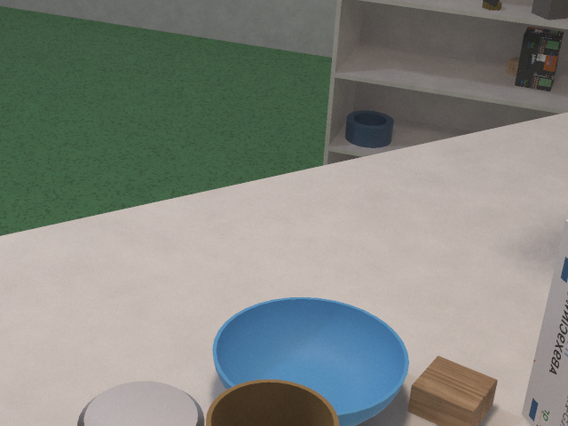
Can you tell how far the block at 452,394 is from the camera? Roughly is fine. Depth: 28 in.
what is distance of the bowl at 315,352 to the camera
Roughly is fine. Roughly 31 in.
How far into the scene is the spot at 433,150, counting from the camera? Roughly is fine. It's roughly 47 in from the lens.
How far from the camera would you say the spot at 324,405 is? Roughly is fine. Estimated at 22 in.
The spot at 422,94 is how far from the camera? Roughly is fine. Estimated at 89 in.
What's the distance to the spot at 524,403 from the camera position? Roughly is fine. 29 in from the camera.
Let me know the depth of the spot at 232,326. Roughly is fine. The spot at 232,326 sits about 30 in away.
I'd like the distance from the camera to the spot at 101,145. Roughly is fine. 115 in from the camera.
